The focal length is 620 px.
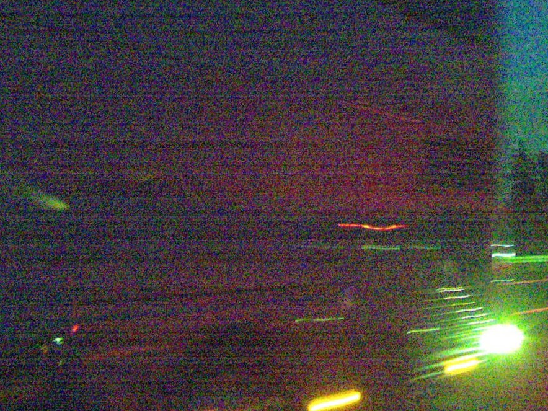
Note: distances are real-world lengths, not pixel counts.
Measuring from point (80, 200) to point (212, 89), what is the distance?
2.85 feet

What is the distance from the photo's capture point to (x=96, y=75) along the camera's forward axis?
2.40 metres

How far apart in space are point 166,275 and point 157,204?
0.30 meters

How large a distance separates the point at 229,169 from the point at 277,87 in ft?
1.75

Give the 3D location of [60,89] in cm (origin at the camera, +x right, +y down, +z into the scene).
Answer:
(-75, -39, 210)

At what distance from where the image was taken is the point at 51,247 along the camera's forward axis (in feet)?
7.23

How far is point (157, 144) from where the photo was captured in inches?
103

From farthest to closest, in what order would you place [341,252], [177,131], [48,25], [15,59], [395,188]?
1. [395,188]
2. [341,252]
3. [177,131]
4. [48,25]
5. [15,59]

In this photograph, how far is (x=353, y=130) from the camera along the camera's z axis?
3662mm

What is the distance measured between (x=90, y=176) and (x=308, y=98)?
55.6 inches

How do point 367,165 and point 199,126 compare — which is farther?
point 367,165

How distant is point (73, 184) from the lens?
2287mm

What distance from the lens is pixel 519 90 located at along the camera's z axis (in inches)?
211

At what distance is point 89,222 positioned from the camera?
2.35 metres

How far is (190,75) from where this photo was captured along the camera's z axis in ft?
9.07

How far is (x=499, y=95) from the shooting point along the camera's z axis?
509 centimetres

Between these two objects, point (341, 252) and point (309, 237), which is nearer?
point (309, 237)

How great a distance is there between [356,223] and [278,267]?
74 centimetres

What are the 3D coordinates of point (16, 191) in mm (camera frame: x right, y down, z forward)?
(-907, -49, 2074)

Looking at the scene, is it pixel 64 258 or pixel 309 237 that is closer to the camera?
pixel 64 258

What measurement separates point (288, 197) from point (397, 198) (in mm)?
988

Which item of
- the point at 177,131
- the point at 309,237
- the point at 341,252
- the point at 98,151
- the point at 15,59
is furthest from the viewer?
the point at 341,252

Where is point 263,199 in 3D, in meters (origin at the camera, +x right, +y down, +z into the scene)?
(-0.06, -0.03, 3.12)
